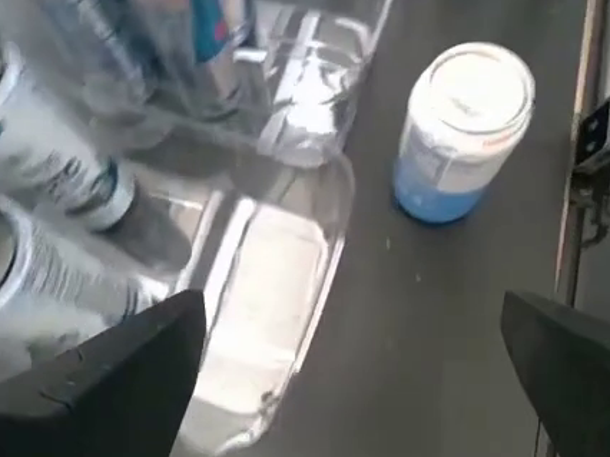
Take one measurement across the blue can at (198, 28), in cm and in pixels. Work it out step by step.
Actual span ≈ 4.8 cm
Opposite edges: (158, 49), (222, 17)
Span in pixels = sqrt((222 - 158)^2 + (49 - 17)^2) = 72 px
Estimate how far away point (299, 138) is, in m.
0.377
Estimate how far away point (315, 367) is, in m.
0.325
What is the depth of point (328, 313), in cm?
33.6
